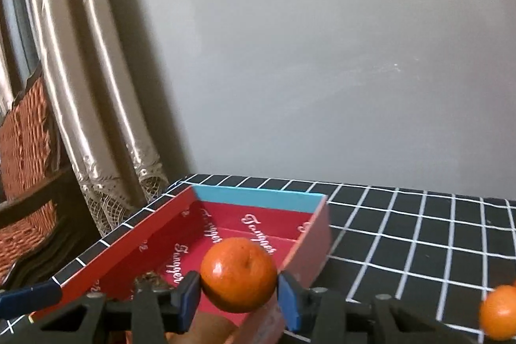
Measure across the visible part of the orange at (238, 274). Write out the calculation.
Physical size ≈ 3.6 cm
Edges: (238, 237), (238, 312)
Size in pixels = 312 − 237 = 75 px
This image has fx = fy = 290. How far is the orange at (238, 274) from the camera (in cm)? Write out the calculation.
Distance from the camera = focal length × physical size ÷ size in pixels = 290 × 3.6 ÷ 75 = 13.9 cm
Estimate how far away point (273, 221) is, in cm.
30.7
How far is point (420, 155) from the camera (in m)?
0.333
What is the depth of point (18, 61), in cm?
130.9
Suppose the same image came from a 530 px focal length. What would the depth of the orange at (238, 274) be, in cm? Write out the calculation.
Distance from the camera = focal length × physical size ÷ size in pixels = 530 × 3.6 ÷ 75 = 25.4 cm
